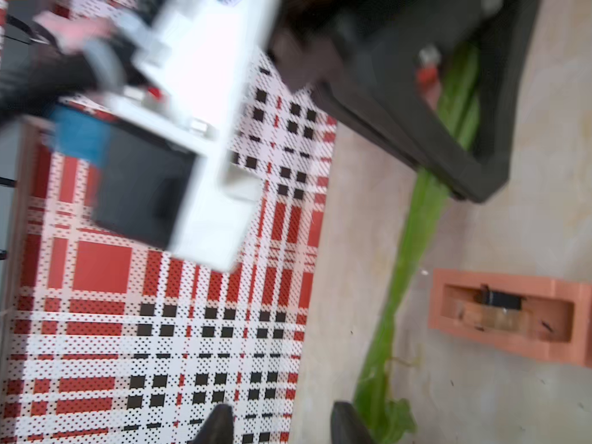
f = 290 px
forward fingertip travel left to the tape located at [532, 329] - 7.1 centimeters
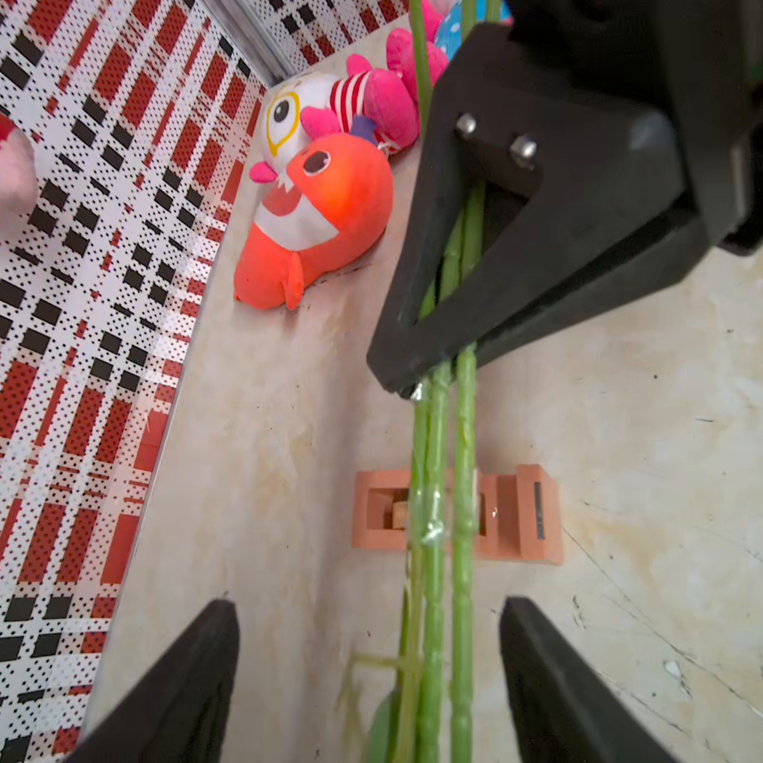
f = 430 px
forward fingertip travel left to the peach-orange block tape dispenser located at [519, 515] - 10.0 centimeters
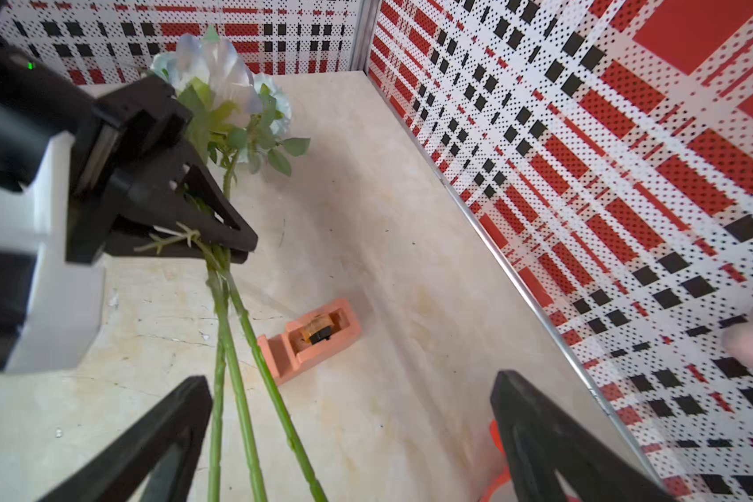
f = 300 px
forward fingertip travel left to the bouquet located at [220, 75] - 19.8 centimeters
